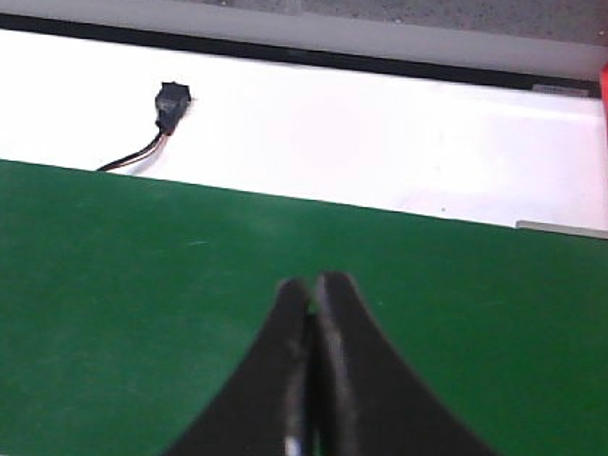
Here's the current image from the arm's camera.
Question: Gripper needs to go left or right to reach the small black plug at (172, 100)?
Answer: left

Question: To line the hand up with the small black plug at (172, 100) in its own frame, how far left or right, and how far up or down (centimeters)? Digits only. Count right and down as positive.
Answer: (-10.2, 8.2)

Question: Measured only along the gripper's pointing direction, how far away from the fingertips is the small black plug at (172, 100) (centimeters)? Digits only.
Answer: 38.5

